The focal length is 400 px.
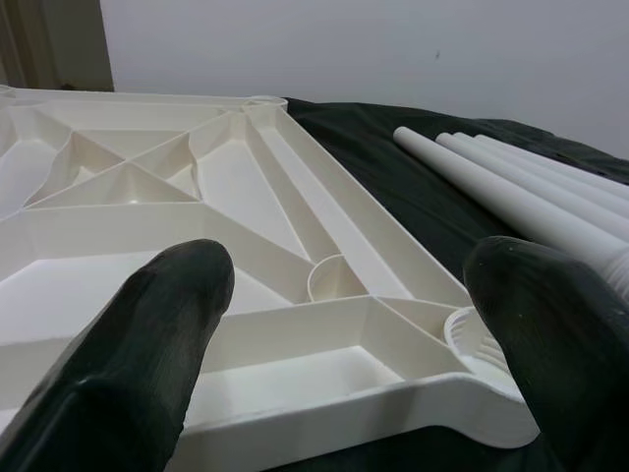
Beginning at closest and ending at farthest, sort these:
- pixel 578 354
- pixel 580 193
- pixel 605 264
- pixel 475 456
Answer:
pixel 578 354, pixel 475 456, pixel 605 264, pixel 580 193

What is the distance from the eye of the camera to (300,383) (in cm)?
16.6

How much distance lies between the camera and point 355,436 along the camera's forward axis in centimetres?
13.9

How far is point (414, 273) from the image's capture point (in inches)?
8.32

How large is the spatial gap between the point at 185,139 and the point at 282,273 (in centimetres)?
17.9

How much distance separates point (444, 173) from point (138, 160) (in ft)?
0.943

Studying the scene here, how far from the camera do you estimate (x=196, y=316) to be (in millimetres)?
77

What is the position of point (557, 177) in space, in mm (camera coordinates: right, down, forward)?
(229, -55, 383)

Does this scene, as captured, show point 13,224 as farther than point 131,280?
Yes

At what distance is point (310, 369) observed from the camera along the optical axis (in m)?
0.172

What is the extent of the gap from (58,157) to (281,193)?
14.9cm

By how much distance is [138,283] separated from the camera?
0.069 metres

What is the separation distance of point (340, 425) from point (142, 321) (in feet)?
0.300

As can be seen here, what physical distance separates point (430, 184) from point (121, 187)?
273mm

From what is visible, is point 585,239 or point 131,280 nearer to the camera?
point 131,280

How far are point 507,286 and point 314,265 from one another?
118 mm

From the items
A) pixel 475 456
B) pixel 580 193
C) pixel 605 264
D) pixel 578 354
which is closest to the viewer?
pixel 578 354

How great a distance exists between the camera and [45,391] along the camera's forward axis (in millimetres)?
55

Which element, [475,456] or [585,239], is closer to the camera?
[475,456]

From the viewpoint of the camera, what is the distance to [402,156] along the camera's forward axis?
0.442 meters

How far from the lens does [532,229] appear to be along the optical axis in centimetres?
30.4

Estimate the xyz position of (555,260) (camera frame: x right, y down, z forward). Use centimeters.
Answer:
(4.5, 0.5, 7.6)

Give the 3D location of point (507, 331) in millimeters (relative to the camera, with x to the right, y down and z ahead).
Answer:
(41, 21, 86)
